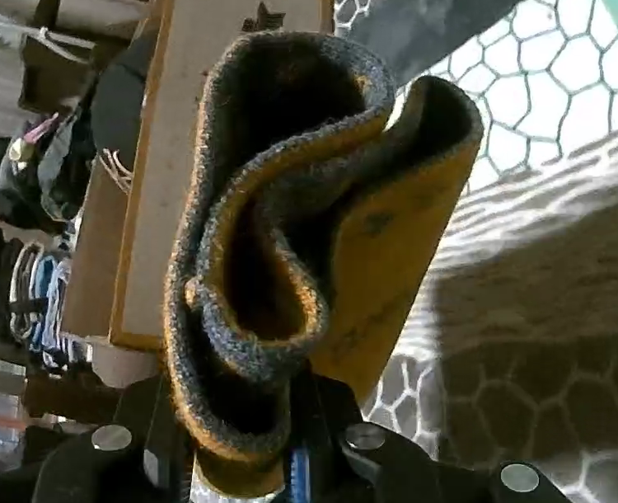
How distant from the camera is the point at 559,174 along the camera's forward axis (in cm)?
21.7

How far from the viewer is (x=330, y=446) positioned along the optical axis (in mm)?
83

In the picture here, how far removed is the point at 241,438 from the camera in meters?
0.082

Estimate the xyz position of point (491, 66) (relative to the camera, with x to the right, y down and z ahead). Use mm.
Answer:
(106, -101, 262)

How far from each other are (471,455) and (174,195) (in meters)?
0.234

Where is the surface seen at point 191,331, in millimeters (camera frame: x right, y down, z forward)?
(-19, 13, 82)

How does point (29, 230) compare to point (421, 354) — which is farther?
point (29, 230)

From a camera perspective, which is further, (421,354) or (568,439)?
(421,354)

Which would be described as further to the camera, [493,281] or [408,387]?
[408,387]

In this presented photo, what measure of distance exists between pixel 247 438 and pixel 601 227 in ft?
0.594

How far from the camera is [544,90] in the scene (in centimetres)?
22.9

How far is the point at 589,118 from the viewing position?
0.670 ft

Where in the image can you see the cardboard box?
[196,73]

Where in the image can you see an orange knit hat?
(303,208)

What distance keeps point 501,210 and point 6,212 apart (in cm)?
127.1

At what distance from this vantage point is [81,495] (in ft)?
0.206

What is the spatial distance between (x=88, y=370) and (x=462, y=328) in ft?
3.261

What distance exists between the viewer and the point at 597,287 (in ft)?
0.627

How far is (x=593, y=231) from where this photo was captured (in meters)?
0.197
